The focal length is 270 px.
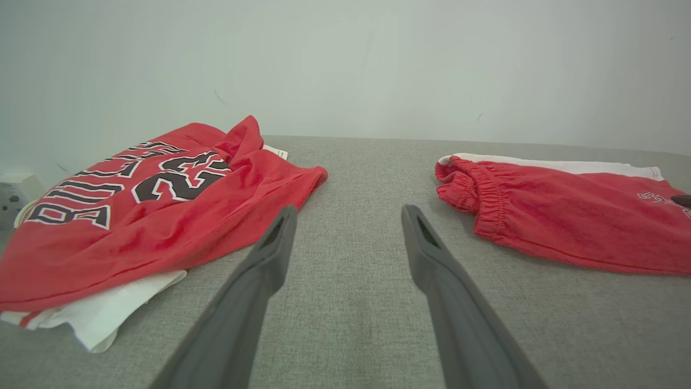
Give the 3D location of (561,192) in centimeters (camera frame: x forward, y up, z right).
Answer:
(19.8, -0.5, 16.6)

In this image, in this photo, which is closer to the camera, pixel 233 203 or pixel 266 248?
pixel 266 248

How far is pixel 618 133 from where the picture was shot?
58.2 centimetres

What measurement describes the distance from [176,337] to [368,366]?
11.2 cm

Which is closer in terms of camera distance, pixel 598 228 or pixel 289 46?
pixel 598 228

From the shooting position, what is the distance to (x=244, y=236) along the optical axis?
20.1 cm

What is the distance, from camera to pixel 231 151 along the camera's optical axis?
1.021 feet

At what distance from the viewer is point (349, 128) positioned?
0.57 meters

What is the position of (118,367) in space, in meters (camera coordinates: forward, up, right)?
(0.138, -0.100, -0.124)

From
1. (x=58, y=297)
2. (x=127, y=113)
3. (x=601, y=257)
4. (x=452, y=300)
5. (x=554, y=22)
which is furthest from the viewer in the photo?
(x=127, y=113)

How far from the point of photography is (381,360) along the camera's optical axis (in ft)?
0.47

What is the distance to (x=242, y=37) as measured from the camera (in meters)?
0.48

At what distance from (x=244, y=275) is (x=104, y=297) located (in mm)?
137

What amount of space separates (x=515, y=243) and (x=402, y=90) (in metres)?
0.41

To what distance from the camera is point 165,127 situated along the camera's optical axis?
1.863 feet

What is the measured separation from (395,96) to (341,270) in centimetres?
44.1

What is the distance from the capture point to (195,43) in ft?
1.60

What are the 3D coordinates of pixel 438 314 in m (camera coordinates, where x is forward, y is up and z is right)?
(0.070, -0.035, 0.025)

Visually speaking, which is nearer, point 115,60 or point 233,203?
point 233,203

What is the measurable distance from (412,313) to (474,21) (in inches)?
20.77

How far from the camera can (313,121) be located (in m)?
0.56

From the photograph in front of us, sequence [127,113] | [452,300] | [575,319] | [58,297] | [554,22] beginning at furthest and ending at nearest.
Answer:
[127,113]
[554,22]
[575,319]
[58,297]
[452,300]

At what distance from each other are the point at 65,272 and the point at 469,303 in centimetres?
20.5
